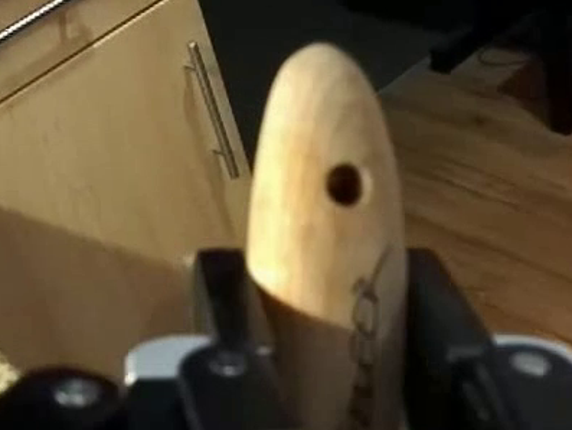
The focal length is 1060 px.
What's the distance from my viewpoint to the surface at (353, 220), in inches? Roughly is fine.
6 inches or so.

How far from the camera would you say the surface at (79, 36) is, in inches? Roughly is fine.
Somewhere near 46 inches.

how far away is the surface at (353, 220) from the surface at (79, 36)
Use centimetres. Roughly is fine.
About 105 centimetres apart.

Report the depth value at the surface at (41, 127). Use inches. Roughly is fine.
I'd estimate 46 inches.

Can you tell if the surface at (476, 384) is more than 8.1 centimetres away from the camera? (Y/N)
Y.

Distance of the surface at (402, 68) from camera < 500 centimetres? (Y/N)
Y.

